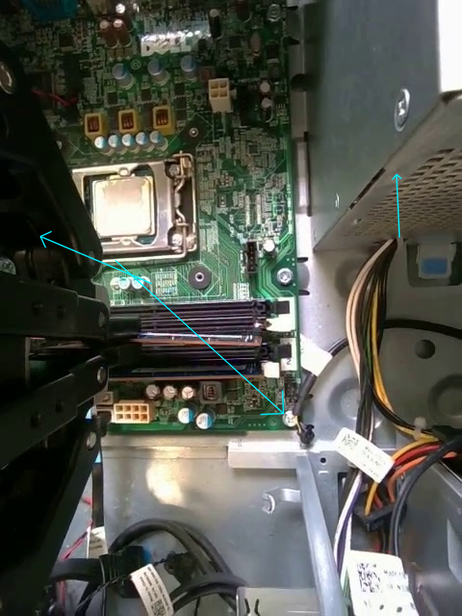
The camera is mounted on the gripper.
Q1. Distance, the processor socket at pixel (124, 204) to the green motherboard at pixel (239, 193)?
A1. Taking depth into account, the processor socket at pixel (124, 204) and the green motherboard at pixel (239, 193) are 6.0 centimeters apart.

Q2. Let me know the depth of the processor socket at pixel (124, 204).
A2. Seen from the camera, the processor socket at pixel (124, 204) lies at a depth of 19.6 centimeters.

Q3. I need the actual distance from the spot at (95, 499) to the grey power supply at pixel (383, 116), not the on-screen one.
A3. Measured in 3D, the distance from the spot at (95, 499) to the grey power supply at pixel (383, 116) is 21.0 centimeters.

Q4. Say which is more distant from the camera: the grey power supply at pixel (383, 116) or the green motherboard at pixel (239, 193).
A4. Of the two, the grey power supply at pixel (383, 116) and the green motherboard at pixel (239, 193), the farther is the green motherboard.

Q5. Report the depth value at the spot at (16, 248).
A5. The range from the camera to the spot at (16, 248) is 10.8 centimeters.

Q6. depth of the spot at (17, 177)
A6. In camera coordinates, the spot at (17, 177) has a depth of 8.4 centimeters.

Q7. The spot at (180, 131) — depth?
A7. Seen from the camera, the spot at (180, 131) lies at a depth of 19.6 centimeters.

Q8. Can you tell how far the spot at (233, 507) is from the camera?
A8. In camera coordinates, the spot at (233, 507) has a depth of 21.5 centimeters.

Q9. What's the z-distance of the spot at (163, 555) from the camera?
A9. The z-distance from the camera to the spot at (163, 555) is 21.9 centimeters.

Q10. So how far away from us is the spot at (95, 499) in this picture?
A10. The camera sees the spot at (95, 499) at a depth of 19.7 centimeters.

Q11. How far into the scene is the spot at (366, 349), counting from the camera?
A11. The spot at (366, 349) is at a depth of 18.9 centimeters.

